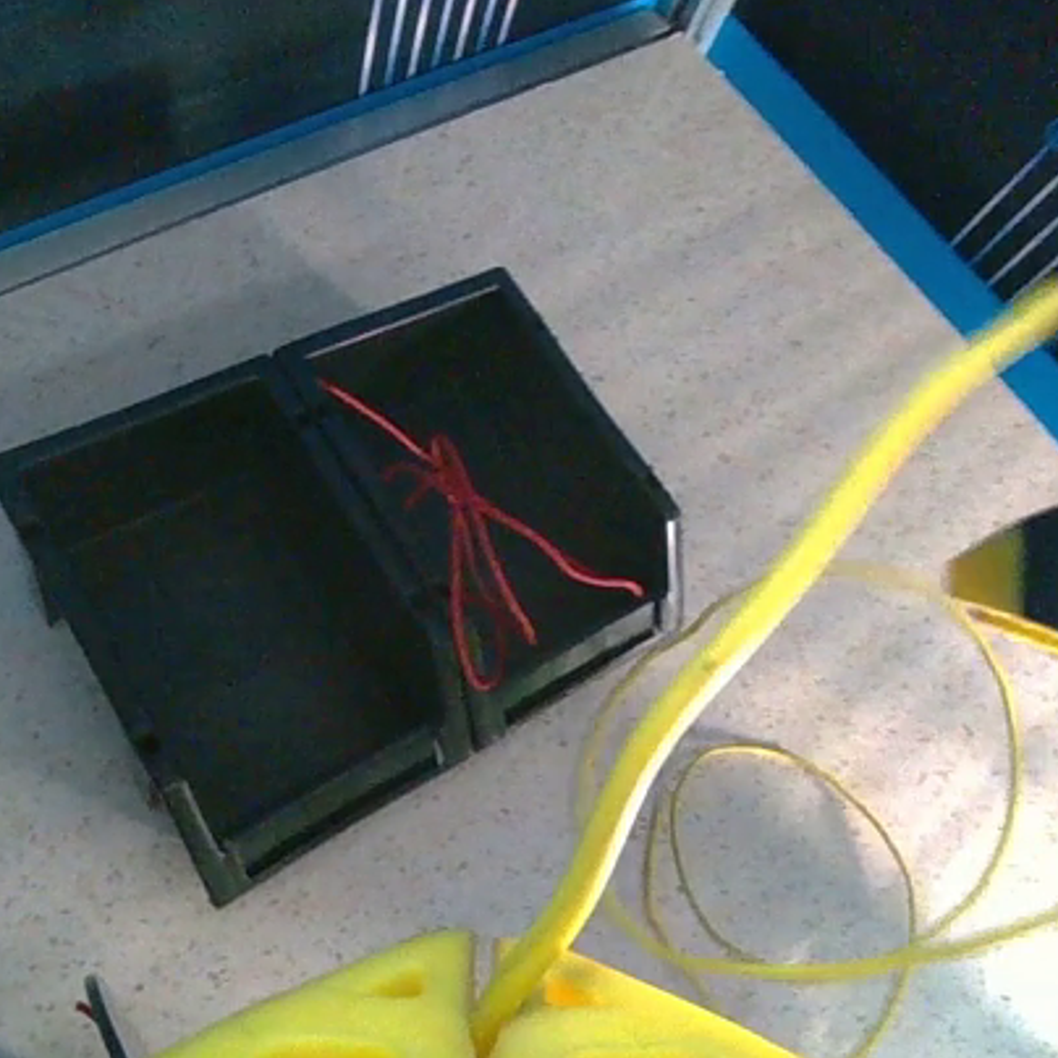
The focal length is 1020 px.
Input: In this image, is the black tray at column 273, row 669 narrower than 0.051 m?
Output: no
Input: Distance of the black tray at column 273, row 669 from the lens?
Output: 0.446 m
Input: How long is the black tray at column 273, row 669 in actual size?
Output: 0.180 m
